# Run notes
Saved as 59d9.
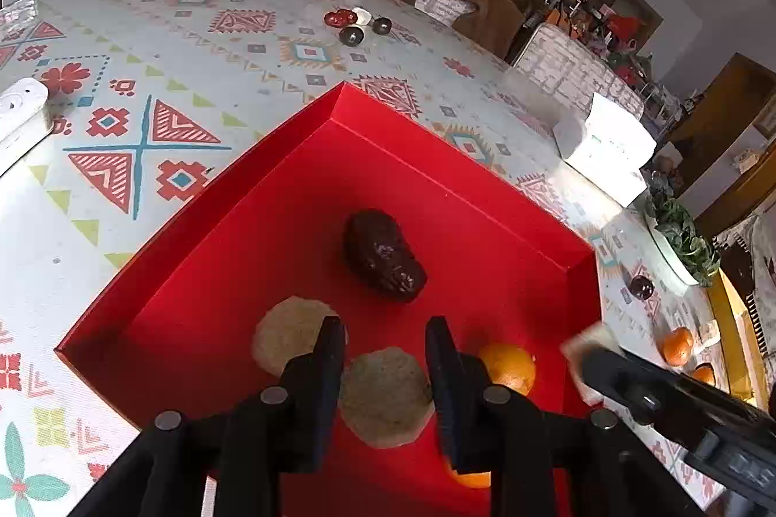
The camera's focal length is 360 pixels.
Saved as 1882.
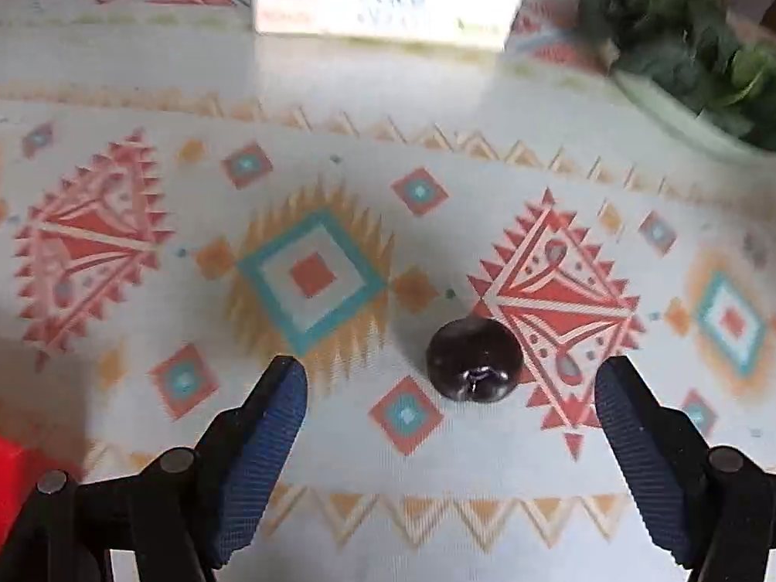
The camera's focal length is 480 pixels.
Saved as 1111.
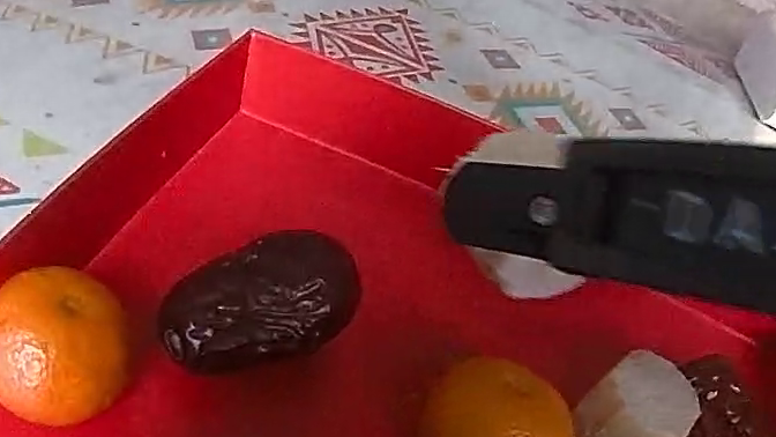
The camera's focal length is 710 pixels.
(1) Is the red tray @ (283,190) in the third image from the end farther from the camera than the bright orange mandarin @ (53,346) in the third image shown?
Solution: Yes
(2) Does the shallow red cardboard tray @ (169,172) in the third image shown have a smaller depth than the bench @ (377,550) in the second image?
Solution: No
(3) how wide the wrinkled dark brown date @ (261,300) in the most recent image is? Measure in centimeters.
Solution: 3.0 centimetres
